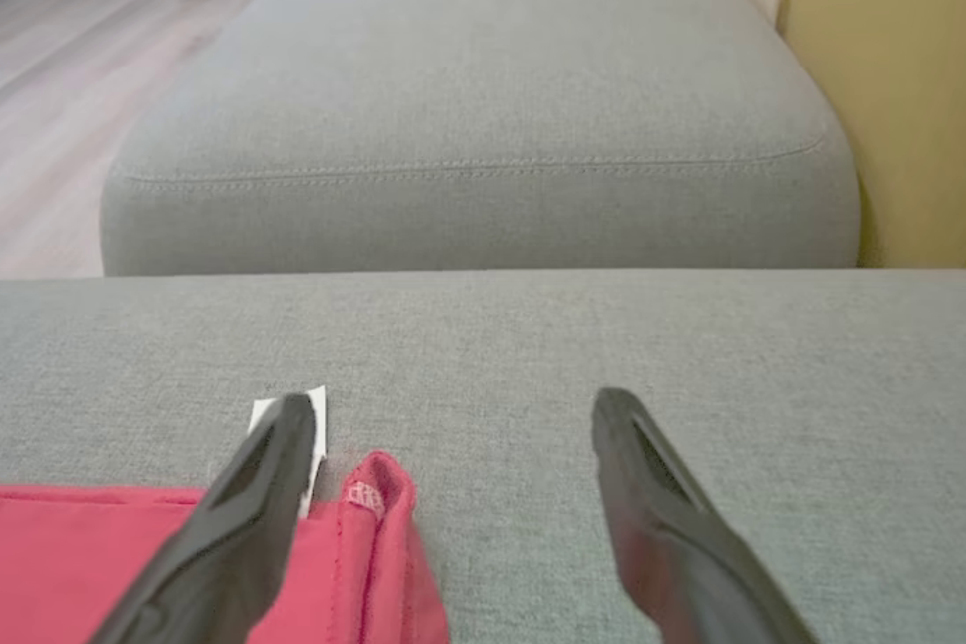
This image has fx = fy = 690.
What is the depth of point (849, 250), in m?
0.469
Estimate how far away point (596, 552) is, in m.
0.179
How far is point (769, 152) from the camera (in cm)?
44.4
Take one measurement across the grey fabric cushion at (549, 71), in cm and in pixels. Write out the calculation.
True size ≈ 49.5 cm
Edges: (180, 76), (799, 68)
Size in pixels = sqrt((799 - 180)^2 + (76 - 68)^2) = 619 px
